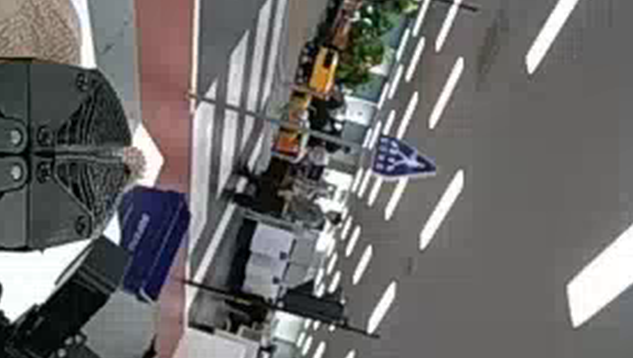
Straight-line distance, point <189, 33> to point <168, 164>, in feet? Reply in plain English.
Answer:
As the crow flies, point <189, 33> to point <168, 164> is 3.6 ft.
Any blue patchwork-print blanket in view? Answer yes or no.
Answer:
no
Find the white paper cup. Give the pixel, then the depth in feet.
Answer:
There isn't a white paper cup in this view.
Find a navy-blue box and give the pixel.
Answer:
<154, 248>
distance from point <466, 19> to point <469, 42>, in feet? Reply in plain English.
Answer:
As the crow flies, point <466, 19> to point <469, 42> is 2.4 ft.
